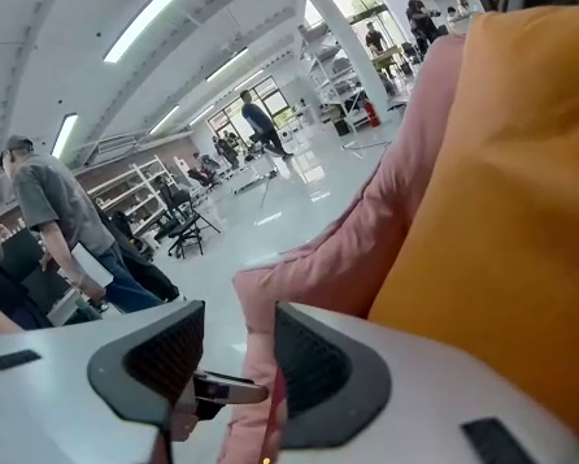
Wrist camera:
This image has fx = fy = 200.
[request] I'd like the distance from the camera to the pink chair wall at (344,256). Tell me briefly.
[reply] Depth: 1.3 feet.
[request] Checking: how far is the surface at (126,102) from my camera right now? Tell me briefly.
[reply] Somewhere near 7.2 feet.
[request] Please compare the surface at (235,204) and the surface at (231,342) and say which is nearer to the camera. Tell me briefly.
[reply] Should be the surface at (231,342).
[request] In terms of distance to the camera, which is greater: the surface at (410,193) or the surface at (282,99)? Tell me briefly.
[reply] The surface at (282,99).
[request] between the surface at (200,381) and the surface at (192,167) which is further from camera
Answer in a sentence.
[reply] The surface at (192,167) is deeper.
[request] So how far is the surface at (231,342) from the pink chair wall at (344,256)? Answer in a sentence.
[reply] My estimate is 3.4 feet.
